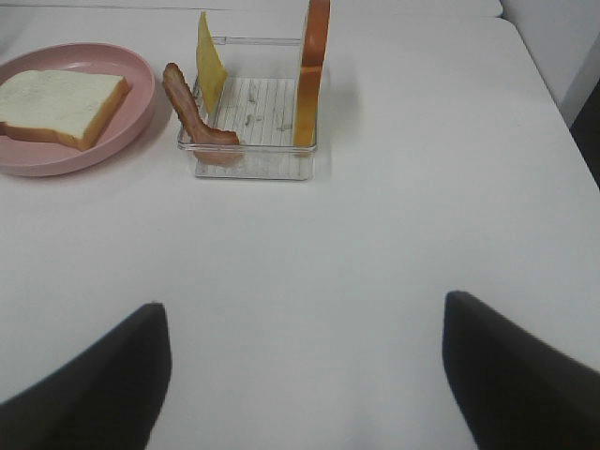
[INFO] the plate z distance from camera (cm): 48.7
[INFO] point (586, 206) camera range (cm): 45.4
